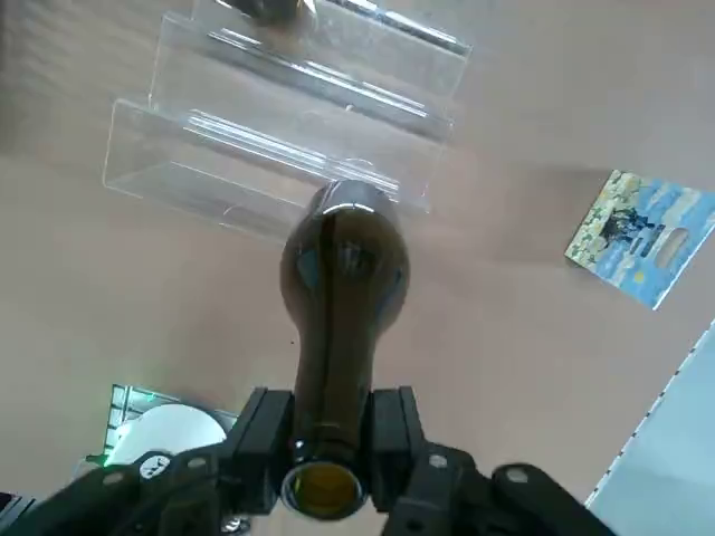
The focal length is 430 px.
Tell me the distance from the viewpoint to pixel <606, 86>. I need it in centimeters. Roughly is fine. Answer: 49
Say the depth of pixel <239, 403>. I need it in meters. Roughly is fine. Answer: 0.64
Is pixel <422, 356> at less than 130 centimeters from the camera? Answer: yes
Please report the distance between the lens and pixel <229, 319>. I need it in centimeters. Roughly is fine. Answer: 59
